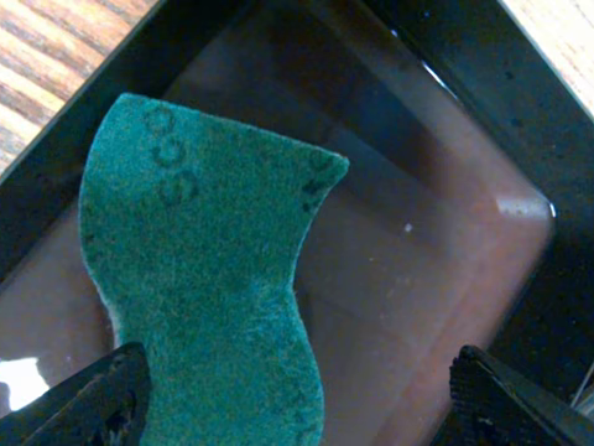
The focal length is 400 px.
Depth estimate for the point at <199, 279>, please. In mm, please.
Approx. 114 mm.
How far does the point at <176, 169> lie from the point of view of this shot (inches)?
Approx. 4.3 in.
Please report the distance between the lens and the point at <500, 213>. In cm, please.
Approx. 18.2 cm.
